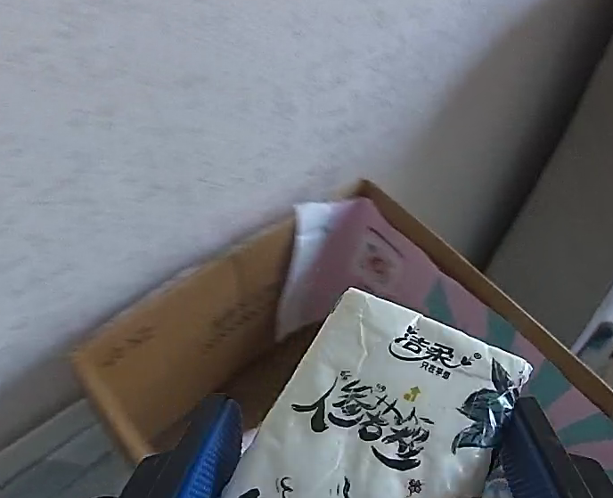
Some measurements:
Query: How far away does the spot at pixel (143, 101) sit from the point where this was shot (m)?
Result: Approximately 0.213 m
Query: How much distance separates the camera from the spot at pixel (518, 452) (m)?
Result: Approximately 0.097 m
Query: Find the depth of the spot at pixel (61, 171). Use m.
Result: Approximately 0.201 m
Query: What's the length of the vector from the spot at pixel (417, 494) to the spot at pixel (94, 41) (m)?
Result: Approximately 0.177 m
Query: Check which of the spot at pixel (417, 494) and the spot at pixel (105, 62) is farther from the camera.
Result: The spot at pixel (105, 62)
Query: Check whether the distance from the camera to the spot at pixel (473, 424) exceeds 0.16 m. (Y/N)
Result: N
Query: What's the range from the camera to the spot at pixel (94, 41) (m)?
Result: Approximately 0.179 m
